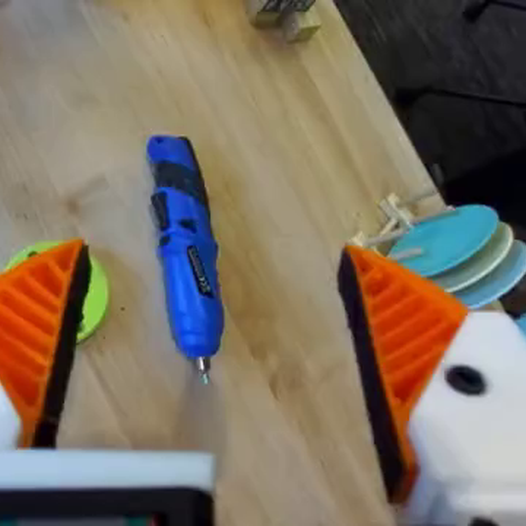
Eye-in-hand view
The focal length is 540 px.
Could you tell me the width of the blue screwdriver at pixel (x=180, y=240) in inches?
2 inches
how long the blue screwdriver at pixel (x=180, y=240) is in inches?
8 inches
How far is the blue screwdriver at pixel (x=180, y=240) from where the picture was taken in inches?
18 inches
